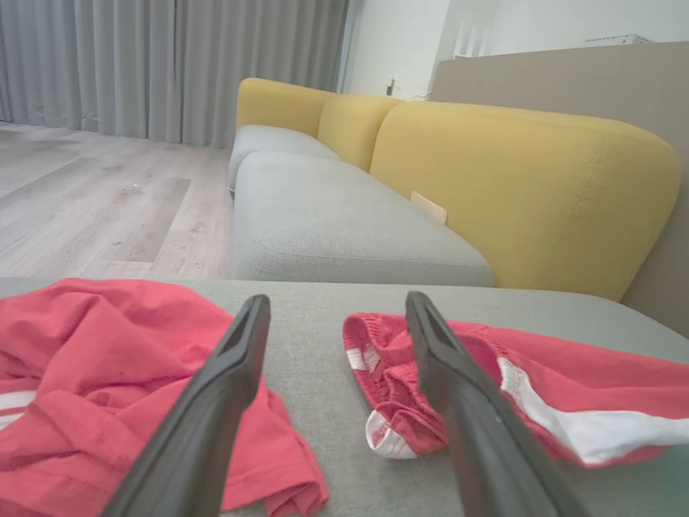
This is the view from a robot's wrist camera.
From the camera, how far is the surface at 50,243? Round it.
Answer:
4 ft
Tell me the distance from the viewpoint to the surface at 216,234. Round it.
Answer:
5 ft
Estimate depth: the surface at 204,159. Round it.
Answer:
9 ft
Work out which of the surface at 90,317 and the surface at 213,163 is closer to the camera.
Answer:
the surface at 90,317
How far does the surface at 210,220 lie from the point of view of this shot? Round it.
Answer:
5 ft
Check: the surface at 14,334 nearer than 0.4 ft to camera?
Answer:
no
